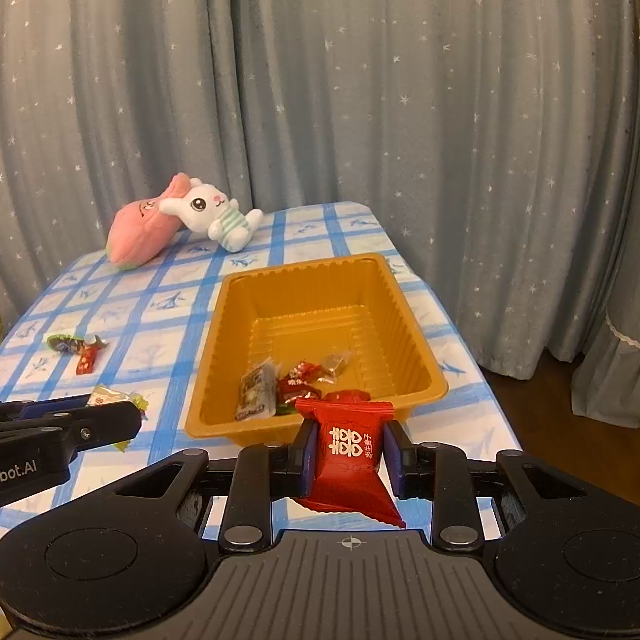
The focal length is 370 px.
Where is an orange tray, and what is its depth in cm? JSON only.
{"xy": [290, 314], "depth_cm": 49.0}
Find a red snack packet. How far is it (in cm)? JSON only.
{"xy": [347, 483], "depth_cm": 12.8}
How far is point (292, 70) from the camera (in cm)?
67.8
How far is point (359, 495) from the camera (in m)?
0.13
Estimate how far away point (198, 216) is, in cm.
59.9
